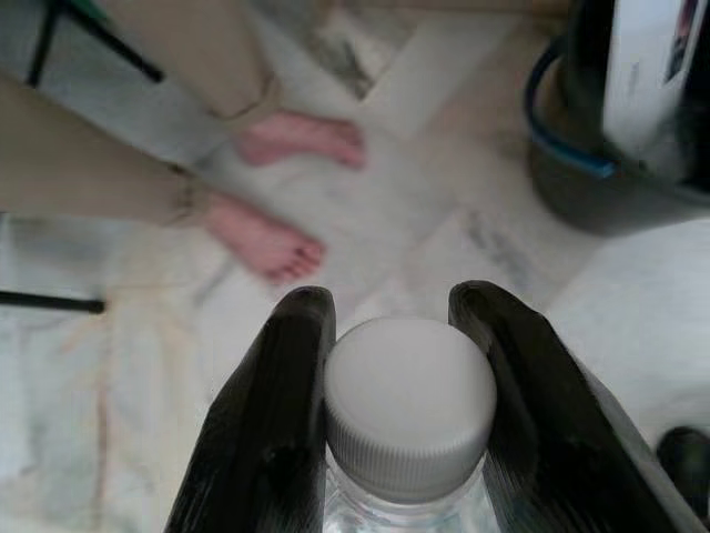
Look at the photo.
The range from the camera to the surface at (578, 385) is 62 millimetres.
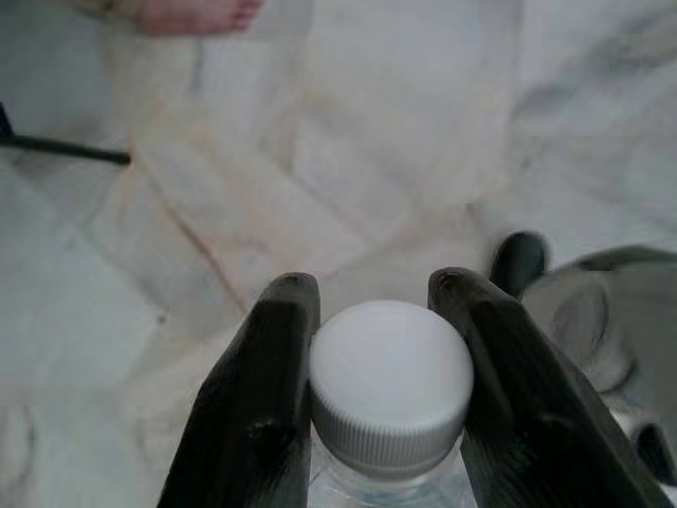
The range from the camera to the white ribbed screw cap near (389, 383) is 68 millimetres.
